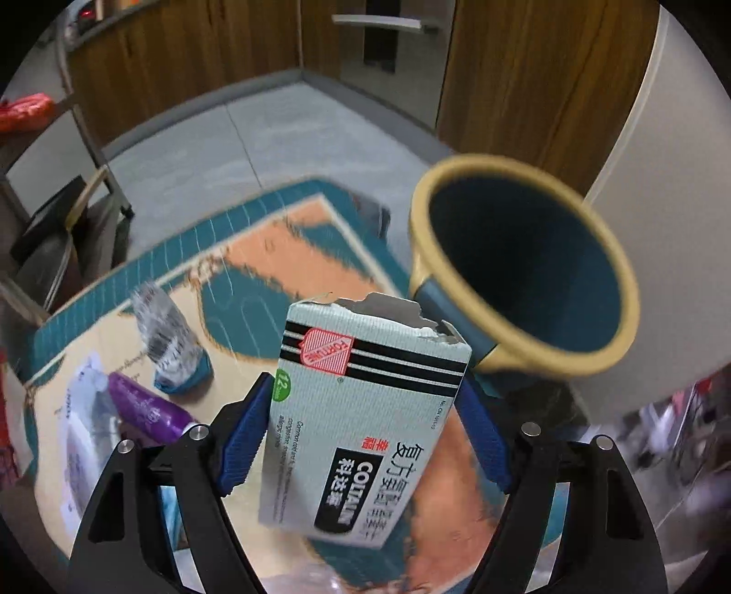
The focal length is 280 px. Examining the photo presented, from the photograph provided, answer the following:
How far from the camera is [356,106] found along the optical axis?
87.5 centimetres

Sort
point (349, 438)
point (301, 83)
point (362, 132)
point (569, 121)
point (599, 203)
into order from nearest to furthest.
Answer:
point (349, 438) < point (599, 203) < point (569, 121) < point (362, 132) < point (301, 83)

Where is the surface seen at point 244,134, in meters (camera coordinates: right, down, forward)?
(-0.443, -0.611, 0.824)

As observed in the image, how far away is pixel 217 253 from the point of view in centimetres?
23.1

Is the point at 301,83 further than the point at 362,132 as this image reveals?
Yes

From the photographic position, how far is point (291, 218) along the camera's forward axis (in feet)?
0.821

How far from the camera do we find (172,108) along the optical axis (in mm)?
893

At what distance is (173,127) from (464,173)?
1456 millimetres

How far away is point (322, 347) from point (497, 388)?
149mm

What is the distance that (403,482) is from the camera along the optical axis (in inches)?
4.05

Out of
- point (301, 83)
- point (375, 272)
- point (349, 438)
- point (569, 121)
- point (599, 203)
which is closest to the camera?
point (349, 438)

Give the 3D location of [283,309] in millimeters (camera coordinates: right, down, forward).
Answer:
(-63, 5, 207)

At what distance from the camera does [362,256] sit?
0.229 meters

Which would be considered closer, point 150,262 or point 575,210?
point 150,262

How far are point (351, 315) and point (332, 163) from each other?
0.725 m

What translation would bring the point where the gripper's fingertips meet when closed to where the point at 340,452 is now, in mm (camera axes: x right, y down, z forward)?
(-11, 23, -29)

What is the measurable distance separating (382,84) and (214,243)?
0.782 meters

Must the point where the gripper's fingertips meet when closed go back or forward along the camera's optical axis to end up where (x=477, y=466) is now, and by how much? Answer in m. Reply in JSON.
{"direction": "forward", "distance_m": 0.019}

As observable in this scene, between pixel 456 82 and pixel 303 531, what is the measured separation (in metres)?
0.734

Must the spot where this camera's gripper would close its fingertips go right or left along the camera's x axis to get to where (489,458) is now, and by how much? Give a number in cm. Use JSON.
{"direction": "right", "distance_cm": 3.7}

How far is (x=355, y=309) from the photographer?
0.101 metres

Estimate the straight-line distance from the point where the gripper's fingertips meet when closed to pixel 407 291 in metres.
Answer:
0.099

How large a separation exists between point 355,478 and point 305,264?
169mm

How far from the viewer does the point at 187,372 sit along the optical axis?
6.14 inches

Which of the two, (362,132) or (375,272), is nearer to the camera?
(375,272)

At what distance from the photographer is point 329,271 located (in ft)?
0.730

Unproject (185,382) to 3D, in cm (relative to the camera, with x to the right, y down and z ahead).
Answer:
(-12.2, 5.4, 15.6)
